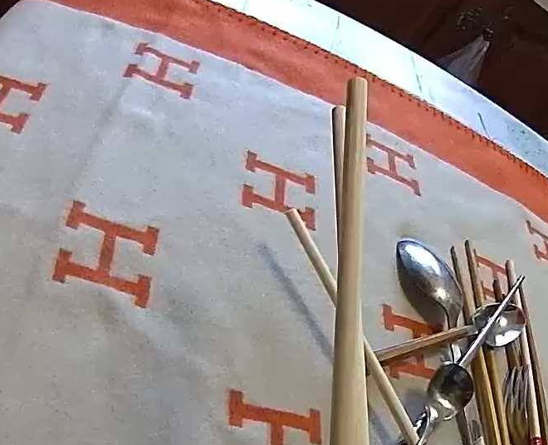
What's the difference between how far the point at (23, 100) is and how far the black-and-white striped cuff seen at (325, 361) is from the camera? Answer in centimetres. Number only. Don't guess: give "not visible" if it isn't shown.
not visible
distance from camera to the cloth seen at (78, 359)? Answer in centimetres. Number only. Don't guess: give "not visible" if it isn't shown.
19.2
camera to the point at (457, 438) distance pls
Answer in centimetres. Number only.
24.7
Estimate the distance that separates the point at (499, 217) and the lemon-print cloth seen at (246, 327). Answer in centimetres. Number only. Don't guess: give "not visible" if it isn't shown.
not visible
